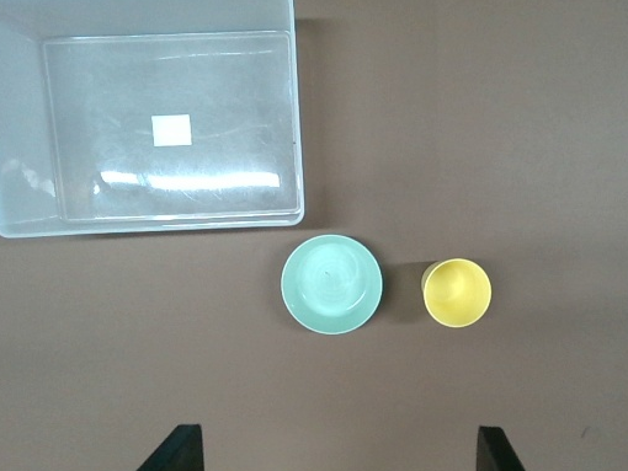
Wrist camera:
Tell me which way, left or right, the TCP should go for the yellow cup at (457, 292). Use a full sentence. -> Relative to my fingers, the yellow cup at (457, 292) is on my right.
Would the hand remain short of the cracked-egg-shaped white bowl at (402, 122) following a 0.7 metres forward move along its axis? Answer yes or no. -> I can't see the cracked-egg-shaped white bowl here.
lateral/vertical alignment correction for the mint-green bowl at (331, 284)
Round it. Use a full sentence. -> The sideways and vertical offset from the gripper's axis to the mint-green bowl at (331, 284) is 0.04 metres to the left and 0.01 metres up.
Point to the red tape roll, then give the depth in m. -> There isn't a red tape roll in this view.
